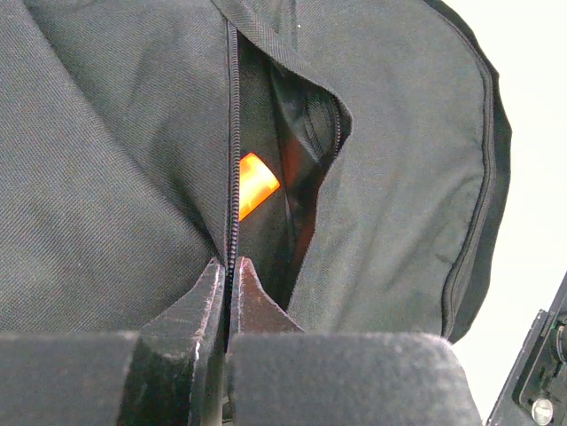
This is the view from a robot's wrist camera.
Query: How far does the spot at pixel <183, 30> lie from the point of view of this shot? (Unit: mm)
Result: Approximately 174 millimeters.
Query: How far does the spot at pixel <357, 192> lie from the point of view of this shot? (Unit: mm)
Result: Approximately 242 millimeters.
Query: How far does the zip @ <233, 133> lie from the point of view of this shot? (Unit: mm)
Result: Approximately 157 millimeters.
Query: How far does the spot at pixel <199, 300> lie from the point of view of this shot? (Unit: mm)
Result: Approximately 97 millimeters.
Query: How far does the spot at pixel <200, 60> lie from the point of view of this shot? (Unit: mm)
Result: Approximately 170 millimeters.
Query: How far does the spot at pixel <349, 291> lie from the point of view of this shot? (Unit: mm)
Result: Approximately 239 millimeters.
